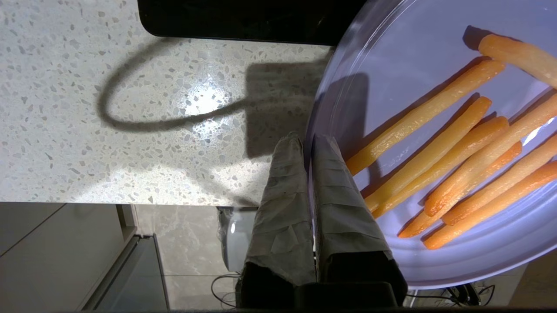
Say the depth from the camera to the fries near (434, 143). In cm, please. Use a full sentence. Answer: The estimated depth of the fries near (434, 143) from the camera is 15.0 cm.
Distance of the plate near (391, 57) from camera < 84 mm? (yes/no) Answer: No
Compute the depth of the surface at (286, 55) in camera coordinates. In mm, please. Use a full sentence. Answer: The estimated depth of the surface at (286, 55) from the camera is 144 mm.
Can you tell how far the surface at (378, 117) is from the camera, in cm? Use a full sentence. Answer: In camera coordinates, the surface at (378, 117) has a depth of 14.3 cm.
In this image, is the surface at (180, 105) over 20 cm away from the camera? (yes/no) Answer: No
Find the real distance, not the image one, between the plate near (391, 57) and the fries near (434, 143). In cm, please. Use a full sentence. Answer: The plate near (391, 57) and the fries near (434, 143) are 5.3 cm apart.
